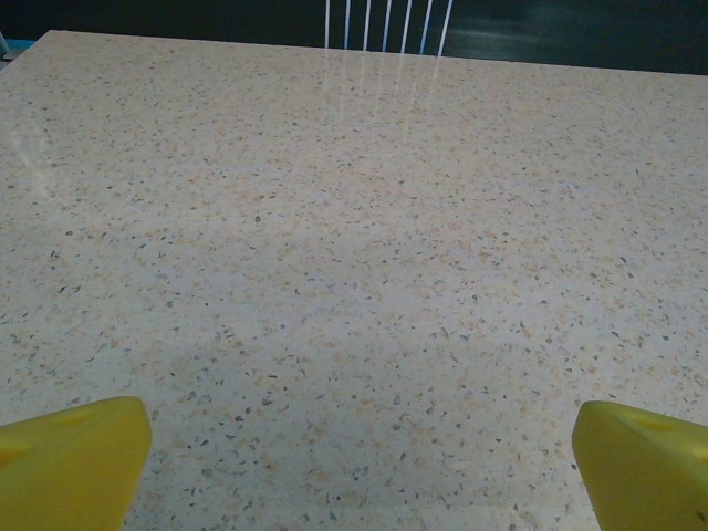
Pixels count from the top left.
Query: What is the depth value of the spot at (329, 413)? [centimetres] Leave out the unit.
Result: 17.4
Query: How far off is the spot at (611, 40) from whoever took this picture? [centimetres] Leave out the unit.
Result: 41.5
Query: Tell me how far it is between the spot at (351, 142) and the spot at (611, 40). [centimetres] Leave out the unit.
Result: 30.5
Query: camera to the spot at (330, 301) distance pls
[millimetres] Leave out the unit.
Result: 211
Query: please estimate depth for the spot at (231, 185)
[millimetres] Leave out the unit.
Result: 265
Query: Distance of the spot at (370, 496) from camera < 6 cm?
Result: no
